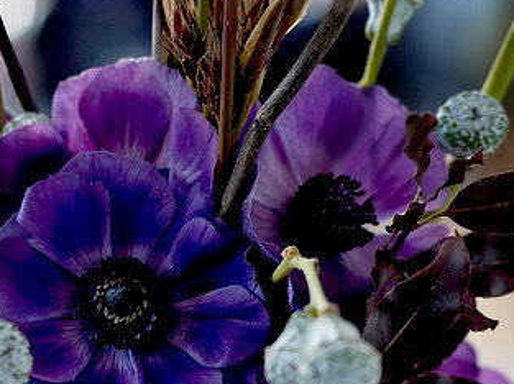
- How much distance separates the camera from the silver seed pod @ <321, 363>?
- 66.7 cm or so.
